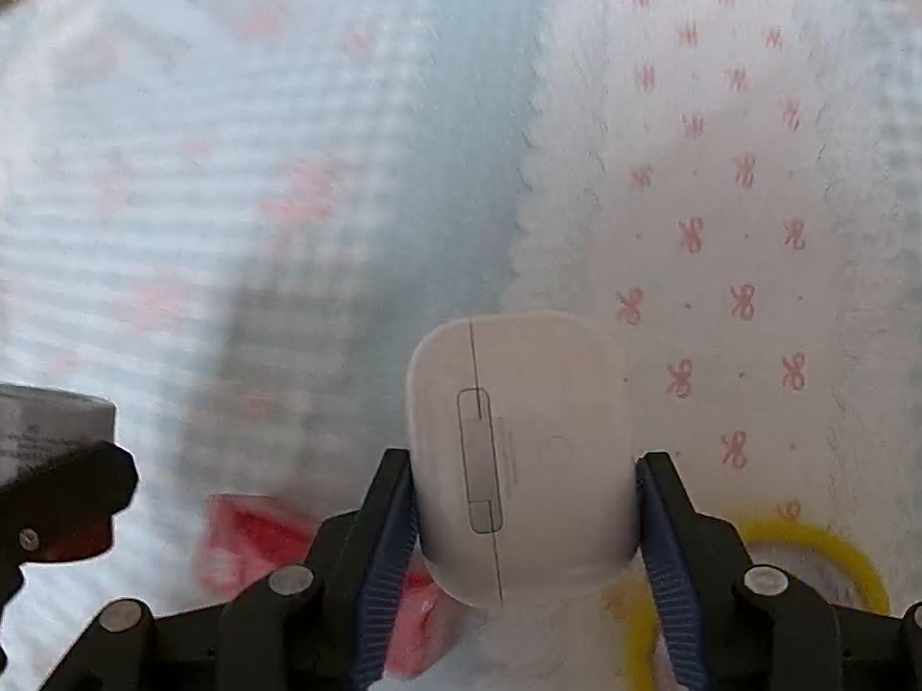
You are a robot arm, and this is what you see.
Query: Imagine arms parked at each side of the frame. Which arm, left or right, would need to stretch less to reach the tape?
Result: right
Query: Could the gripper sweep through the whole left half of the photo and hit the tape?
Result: no
